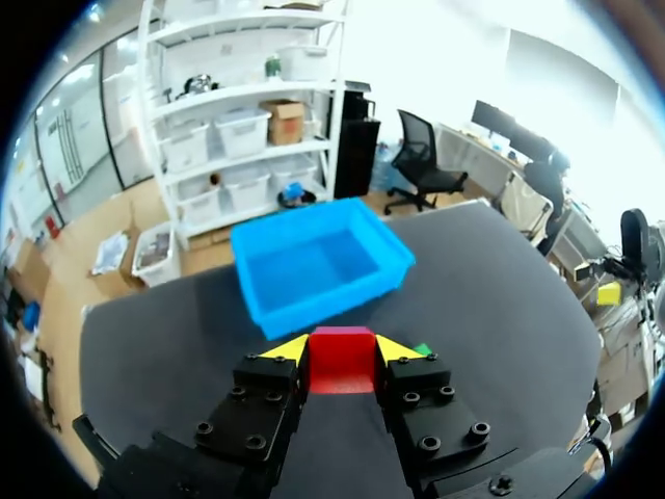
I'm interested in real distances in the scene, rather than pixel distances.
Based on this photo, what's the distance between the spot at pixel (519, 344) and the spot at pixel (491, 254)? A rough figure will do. 24 cm
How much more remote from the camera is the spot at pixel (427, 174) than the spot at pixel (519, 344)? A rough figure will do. 111 cm
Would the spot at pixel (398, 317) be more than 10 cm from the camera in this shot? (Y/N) Y
